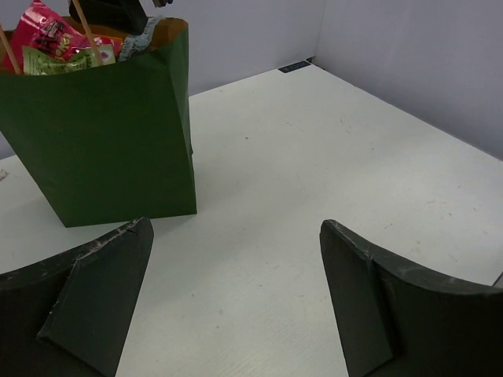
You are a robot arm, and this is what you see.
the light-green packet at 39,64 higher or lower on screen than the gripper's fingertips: Higher
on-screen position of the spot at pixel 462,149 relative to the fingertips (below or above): Above
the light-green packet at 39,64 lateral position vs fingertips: Left 0.227m
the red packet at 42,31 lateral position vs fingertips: Left 0.225m
